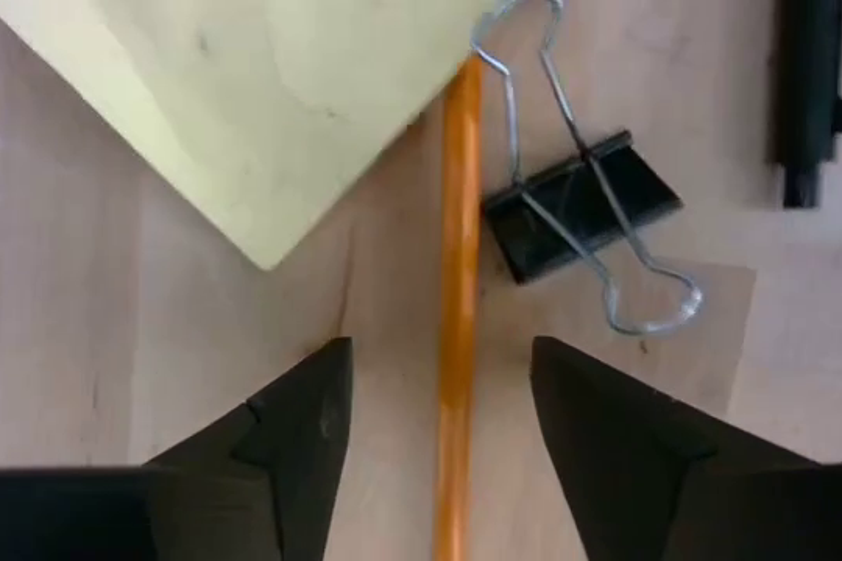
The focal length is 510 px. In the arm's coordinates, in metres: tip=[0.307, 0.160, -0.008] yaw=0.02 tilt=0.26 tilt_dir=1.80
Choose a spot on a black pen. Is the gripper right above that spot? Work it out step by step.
Black pen: at (822, 94)
Spot straight below the gripper: (453, 363)
Error right in the picture ≈ 0.072 m
Error up in the picture ≈ 0.055 m
Picture right, in the arm's axes = (cos(yaw), sin(yaw)) = (cos(0.02), sin(0.02)) = (1.000, 0.020)
Picture up, in the arm's axes = (-sin(yaw), cos(yaw)) = (-0.020, 1.000)
Move = error right × picture right + error up × picture up = 0.072 × (1.000, 0.020) + 0.055 × (-0.020, 1.000) = (0.071, 0.056) m
Target = tip + move = (0.307, 0.160) + (0.071, 0.056) = (0.378, 0.216) m
Length of the move = √(0.071² + 0.056²) = 0.090 m
Lined up (within 0.02 m)? 0.090 ≥ 0.02, so no
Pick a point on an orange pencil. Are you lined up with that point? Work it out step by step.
Orange pencil: at (452, 281)
Spot straight below the gripper: (453, 363)
Error right in the picture ≈ -0.001 m
Error up in the picture ≈ 0.018 m
Picture right, in the arm's axes = (cos(yaw), sin(yaw)) = (cos(0.02), sin(0.02)) = (1.000, 0.020)
Picture up, in the arm's axes = (-sin(yaw), cos(yaw)) = (-0.020, 1.000)
Move = error right × picture right + error up × picture up = -0.001 × (1.000, 0.020) + 0.018 × (-0.020, 1.000) = (-0.001, 0.018) m
Target = tip + move = (0.307, 0.160) + (-0.001, 0.018) = (0.306, 0.178) m
Length of the move = √((-0.001)² + 0.018²) = 0.018 m
Lined up (within 0.02 m)? 0.018 < 0.02, so yes
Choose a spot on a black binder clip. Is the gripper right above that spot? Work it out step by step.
Black binder clip: at (579, 203)
Spot straight below the gripper: (453, 363)
Error right in the picture ≈ 0.025 m
Error up in the picture ≈ 0.034 m
Picture right, in the arm's axes = (cos(yaw), sin(yaw)) = (cos(0.02), sin(0.02)) = (1.000, 0.020)
Picture up, in the arm's axes = (-sin(yaw), cos(yaw)) = (-0.020, 1.000)
Move = error right × picture right + error up × picture up = 0.025 × (1.000, 0.020) + 0.034 × (-0.020, 1.000) = (0.024, 0.035) m
Target = tip + move = (0.307, 0.160) + (0.024, 0.035) = (0.331, 0.195) m
Length of the move = √(0.024² + 0.035²) = 0.042 m
Lined up (within 0.02 m)? 0.042 ≥ 0.02, so no
